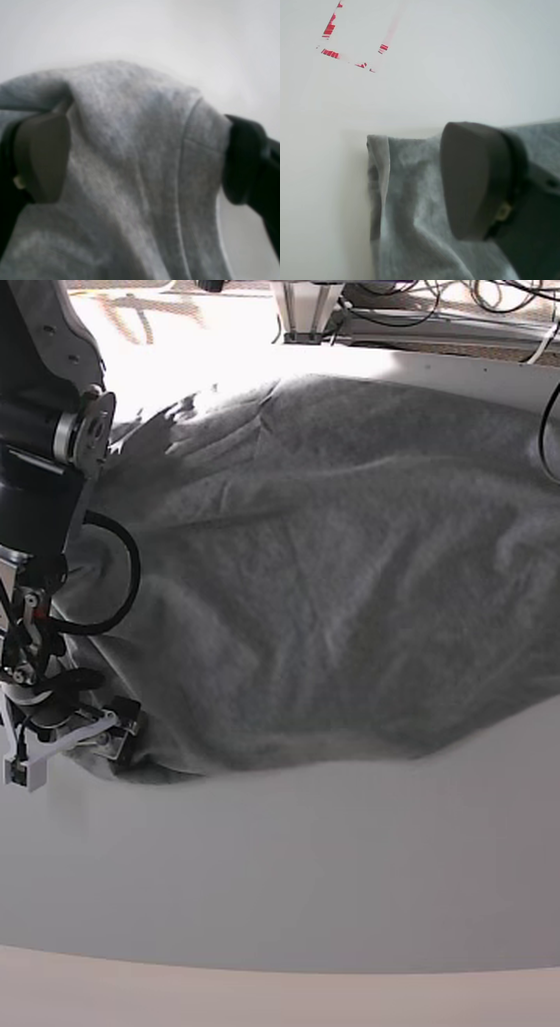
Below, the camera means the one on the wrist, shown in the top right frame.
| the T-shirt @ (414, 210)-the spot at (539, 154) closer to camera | The T-shirt @ (414, 210). |
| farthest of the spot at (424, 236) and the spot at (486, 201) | The spot at (424, 236). |
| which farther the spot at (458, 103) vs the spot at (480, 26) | The spot at (480, 26). |
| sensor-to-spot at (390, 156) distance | 291mm. |
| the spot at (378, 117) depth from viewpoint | 311mm. |
